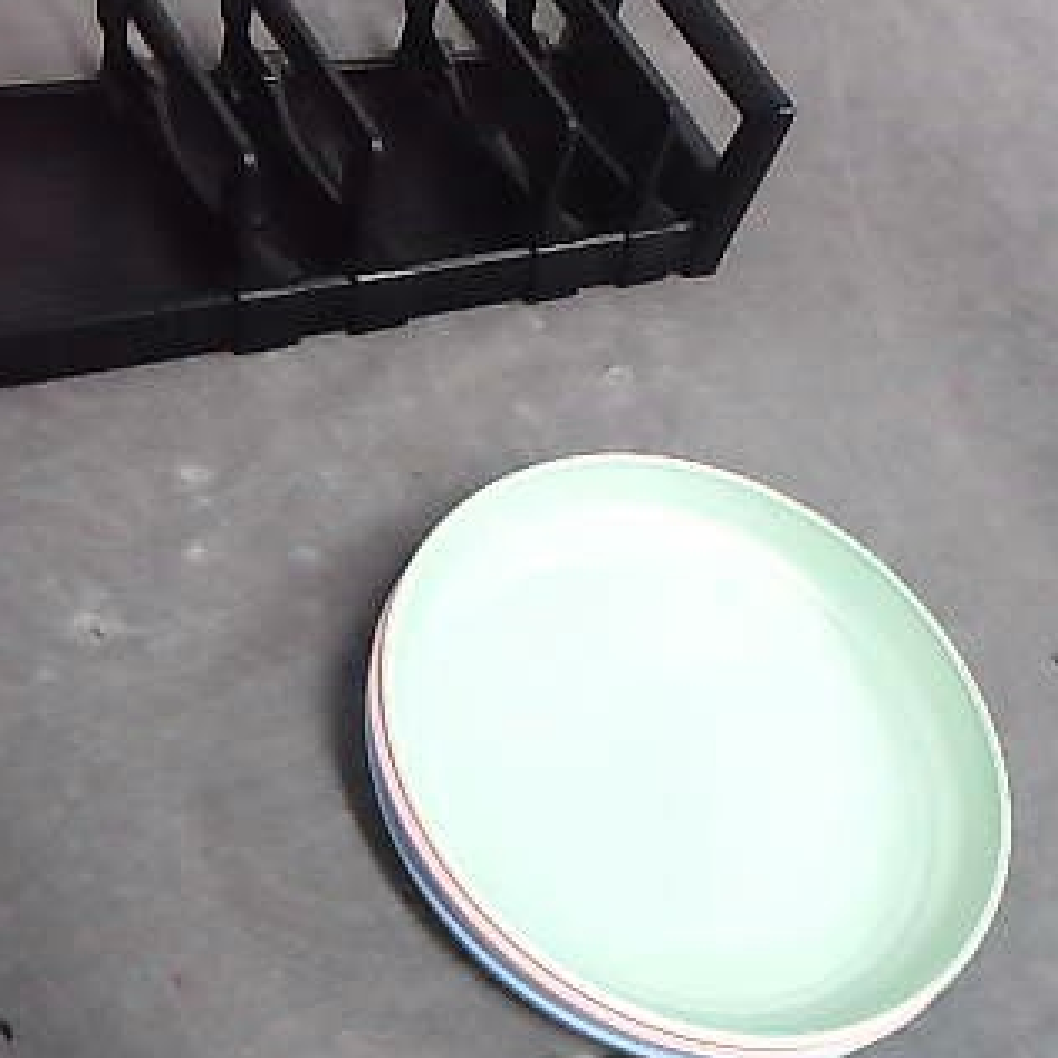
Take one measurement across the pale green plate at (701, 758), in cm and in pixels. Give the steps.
Actual span ≈ 20.3 cm
Edge pixels: (416, 559), (972, 945)
Span in the image = √((972 - 416)² + (945 - 559)²) = 677 px
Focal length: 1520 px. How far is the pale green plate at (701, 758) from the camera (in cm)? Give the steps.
Depth = focal length · actual span / span in the image = 1520 · 20.3 / 677 = 45.6 cm
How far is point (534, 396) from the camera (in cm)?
55.8
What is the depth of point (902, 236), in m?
0.689
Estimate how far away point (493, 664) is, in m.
0.475
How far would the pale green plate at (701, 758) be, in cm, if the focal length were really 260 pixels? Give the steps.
Depth = focal length · actual span / span in the image = 260 · 20.3 / 677 = 7.8 cm
